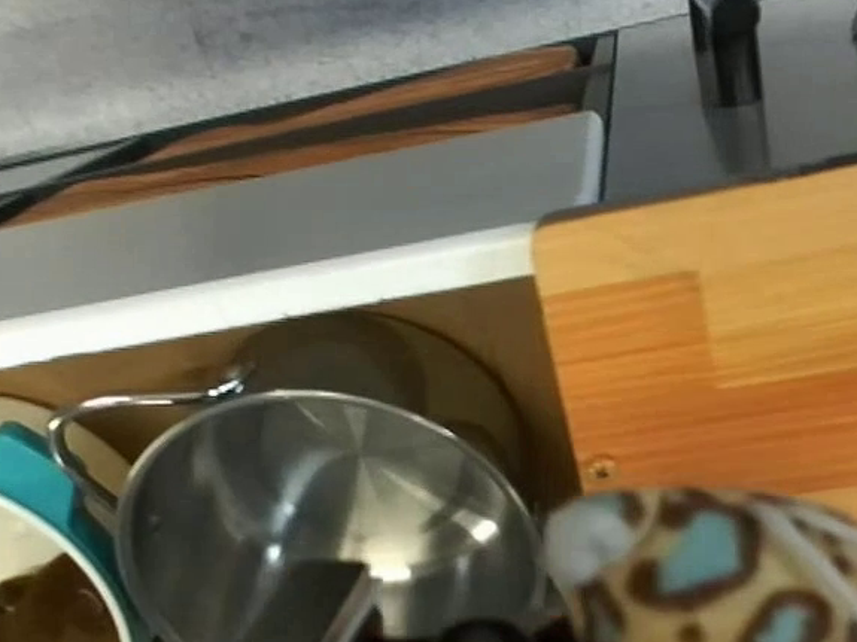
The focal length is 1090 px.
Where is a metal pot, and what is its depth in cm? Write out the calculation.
Pixel: (337, 455)
Endpoints: (116, 516), (523, 451)
Apparent span = √((523 - 116)² + (516 - 451)²) = 412 px
Physical span ≈ 12.9 cm
Depth = focal length · physical span / apparent span = 1090 · 12.9 / 412 = 34.1 cm
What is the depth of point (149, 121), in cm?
84.3
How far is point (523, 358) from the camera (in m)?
0.31
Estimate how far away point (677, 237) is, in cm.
26.0
